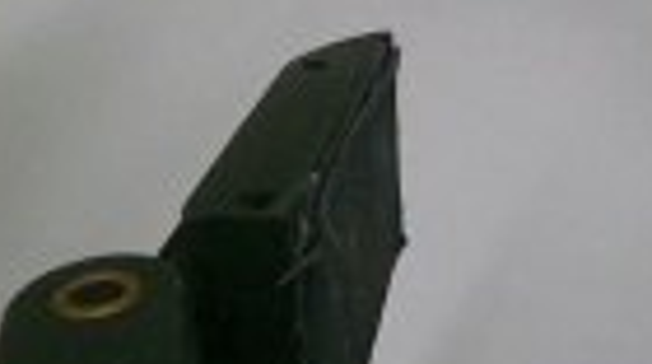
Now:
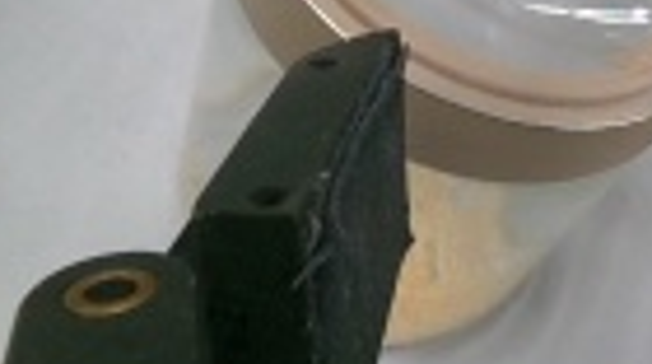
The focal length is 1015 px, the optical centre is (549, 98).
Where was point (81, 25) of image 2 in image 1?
out of view
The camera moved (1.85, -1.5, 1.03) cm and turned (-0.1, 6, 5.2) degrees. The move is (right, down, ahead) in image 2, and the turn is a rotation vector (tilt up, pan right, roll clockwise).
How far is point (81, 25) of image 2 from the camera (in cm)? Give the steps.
Same point in image 1: out of view, so can't triangulate
Depth by eye ≈ 21.6 cm
